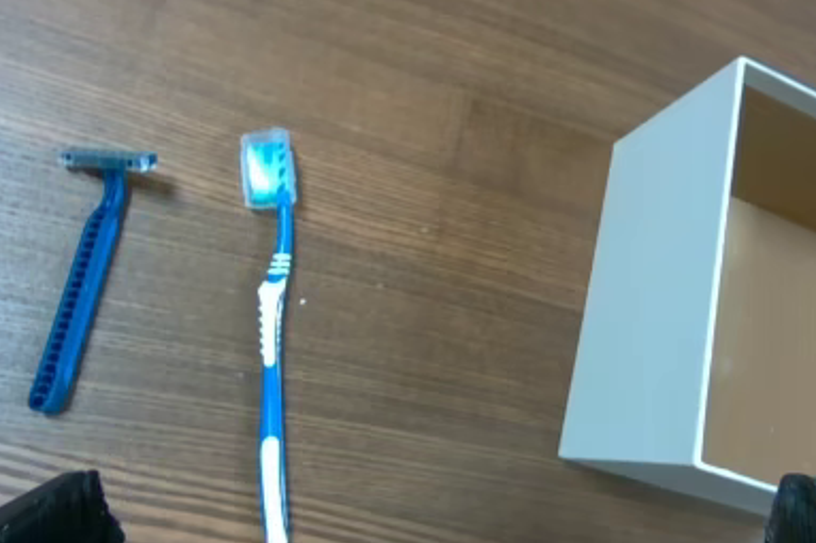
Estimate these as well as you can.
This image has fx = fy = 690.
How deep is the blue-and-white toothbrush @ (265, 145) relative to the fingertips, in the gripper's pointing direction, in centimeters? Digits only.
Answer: 23.9
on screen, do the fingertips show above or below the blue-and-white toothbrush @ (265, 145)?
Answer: below
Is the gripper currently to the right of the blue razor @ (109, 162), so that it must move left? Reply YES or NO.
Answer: YES
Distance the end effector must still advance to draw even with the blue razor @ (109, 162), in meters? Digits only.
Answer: 0.212
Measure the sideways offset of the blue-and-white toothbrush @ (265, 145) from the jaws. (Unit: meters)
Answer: 0.080 to the left
